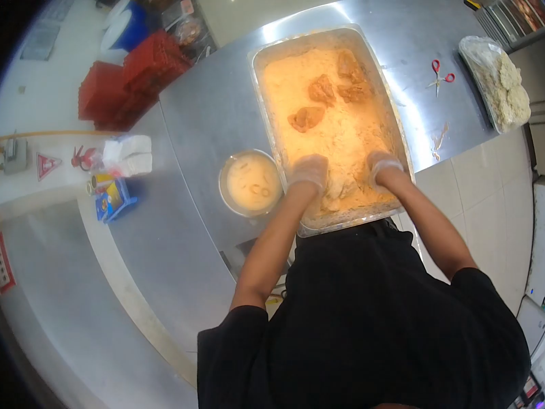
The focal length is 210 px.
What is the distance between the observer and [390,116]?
431mm

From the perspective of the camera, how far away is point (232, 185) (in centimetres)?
64.0

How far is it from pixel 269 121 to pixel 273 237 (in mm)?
283

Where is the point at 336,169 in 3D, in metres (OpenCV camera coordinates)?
(0.171, -0.094, 0.535)

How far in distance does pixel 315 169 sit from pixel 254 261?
230 mm

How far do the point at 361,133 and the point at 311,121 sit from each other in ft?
0.493

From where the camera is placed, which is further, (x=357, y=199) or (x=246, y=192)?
(x=246, y=192)

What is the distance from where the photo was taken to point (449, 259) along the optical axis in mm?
290

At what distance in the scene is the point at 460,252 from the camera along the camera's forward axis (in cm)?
27.2

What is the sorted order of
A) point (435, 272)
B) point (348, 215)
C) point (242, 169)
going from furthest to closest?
point (242, 169)
point (348, 215)
point (435, 272)

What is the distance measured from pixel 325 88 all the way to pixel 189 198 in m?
0.594

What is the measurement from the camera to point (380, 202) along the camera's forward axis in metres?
0.516

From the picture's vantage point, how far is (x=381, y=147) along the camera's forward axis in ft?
1.749

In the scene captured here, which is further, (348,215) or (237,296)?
(348,215)

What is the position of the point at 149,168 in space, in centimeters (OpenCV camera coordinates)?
(-51.9, -14.7, 75.4)

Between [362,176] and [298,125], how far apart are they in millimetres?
234

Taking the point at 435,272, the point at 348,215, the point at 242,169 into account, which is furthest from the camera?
the point at 242,169

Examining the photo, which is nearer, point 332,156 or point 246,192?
point 332,156

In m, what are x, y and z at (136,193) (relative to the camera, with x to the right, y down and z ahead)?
(-0.650, -0.050, 0.840)

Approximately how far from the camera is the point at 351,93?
19.78 inches

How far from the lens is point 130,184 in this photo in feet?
2.718

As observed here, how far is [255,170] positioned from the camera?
2.028 feet

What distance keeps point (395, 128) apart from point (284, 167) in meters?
0.299
